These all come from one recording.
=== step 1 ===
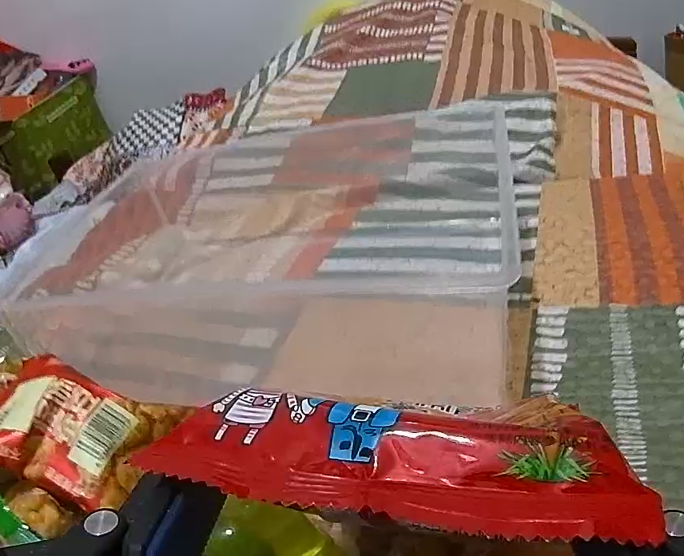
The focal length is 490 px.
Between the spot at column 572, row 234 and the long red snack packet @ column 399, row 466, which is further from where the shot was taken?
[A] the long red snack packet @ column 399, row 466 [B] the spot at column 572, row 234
B
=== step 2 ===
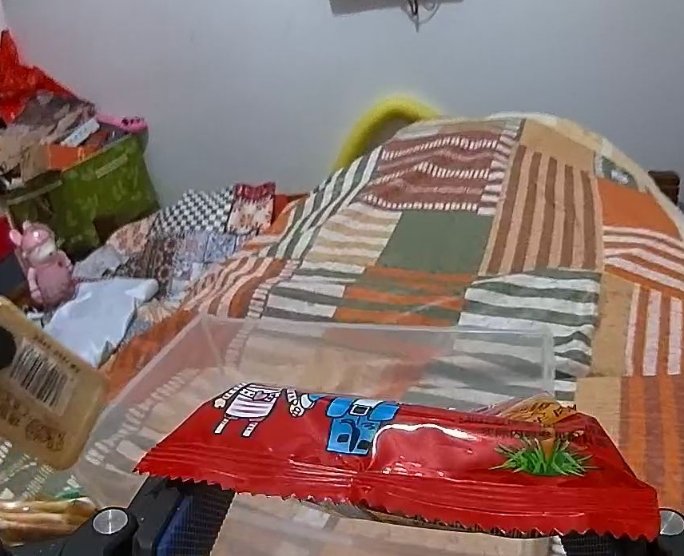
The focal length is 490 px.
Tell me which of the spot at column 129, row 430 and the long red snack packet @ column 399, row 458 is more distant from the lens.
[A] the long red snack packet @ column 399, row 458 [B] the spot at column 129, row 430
B
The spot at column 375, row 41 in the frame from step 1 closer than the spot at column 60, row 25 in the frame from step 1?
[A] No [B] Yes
B
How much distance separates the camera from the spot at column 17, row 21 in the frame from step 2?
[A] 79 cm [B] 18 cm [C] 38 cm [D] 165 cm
D
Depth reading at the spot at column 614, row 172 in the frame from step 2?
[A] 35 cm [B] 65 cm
B
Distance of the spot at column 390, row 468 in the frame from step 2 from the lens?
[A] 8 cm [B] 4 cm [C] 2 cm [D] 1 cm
A
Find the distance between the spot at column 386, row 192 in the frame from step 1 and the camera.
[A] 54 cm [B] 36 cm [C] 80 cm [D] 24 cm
B
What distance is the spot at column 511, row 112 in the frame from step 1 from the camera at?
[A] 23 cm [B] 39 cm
B
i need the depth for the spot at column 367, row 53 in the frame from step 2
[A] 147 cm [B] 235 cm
A
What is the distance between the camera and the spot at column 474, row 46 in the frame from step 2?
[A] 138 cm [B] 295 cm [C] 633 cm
A
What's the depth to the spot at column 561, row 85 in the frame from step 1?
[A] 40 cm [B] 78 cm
A
